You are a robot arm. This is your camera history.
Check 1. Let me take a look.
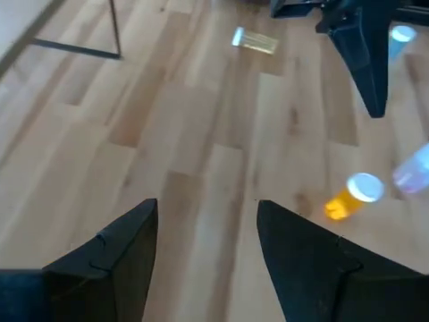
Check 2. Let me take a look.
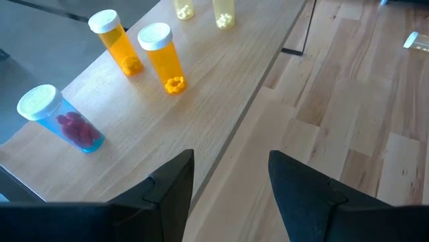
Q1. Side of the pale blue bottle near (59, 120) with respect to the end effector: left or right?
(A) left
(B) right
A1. A

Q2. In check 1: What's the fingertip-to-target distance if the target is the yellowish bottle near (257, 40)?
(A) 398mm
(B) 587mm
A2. A

